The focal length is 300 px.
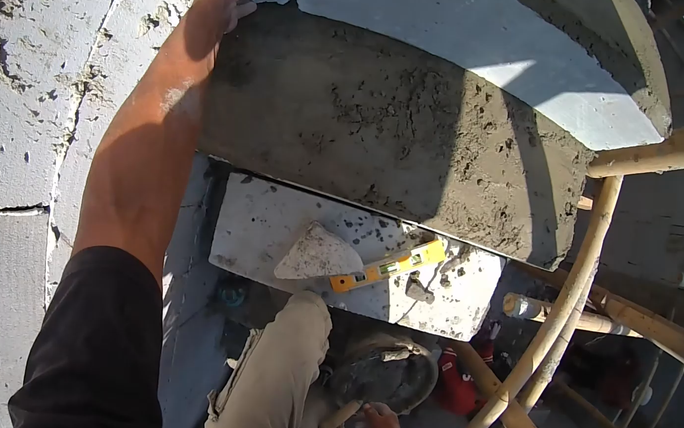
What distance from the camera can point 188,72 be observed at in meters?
0.22

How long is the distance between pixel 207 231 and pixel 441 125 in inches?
20.74

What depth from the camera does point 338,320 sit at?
85.6cm

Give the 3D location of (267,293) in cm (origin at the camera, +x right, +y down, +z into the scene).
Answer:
(-20.9, 23.1, 83.5)

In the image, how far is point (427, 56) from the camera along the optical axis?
414mm

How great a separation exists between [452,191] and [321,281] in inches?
12.10

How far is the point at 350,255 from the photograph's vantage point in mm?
489

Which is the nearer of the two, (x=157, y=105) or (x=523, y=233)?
(x=157, y=105)

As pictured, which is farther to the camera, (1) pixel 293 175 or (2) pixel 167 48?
(1) pixel 293 175

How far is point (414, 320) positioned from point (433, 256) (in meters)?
0.15

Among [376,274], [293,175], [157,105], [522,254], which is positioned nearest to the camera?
[157,105]

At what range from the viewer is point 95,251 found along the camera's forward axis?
0.14m

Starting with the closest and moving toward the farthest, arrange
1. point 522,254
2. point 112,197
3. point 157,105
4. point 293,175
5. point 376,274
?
1. point 112,197
2. point 157,105
3. point 293,175
4. point 522,254
5. point 376,274

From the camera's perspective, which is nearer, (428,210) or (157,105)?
(157,105)

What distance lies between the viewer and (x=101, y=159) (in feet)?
0.54

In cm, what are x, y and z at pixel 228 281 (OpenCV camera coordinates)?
(-32.8, 20.1, 83.1)

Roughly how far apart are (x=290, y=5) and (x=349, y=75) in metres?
0.15

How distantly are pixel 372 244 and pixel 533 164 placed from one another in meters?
0.34

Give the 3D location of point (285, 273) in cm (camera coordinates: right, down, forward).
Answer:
(-9.0, 9.8, 48.5)

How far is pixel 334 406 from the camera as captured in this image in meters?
0.70

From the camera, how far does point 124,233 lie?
161 mm

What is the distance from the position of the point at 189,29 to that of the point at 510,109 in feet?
1.56

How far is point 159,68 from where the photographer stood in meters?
0.20
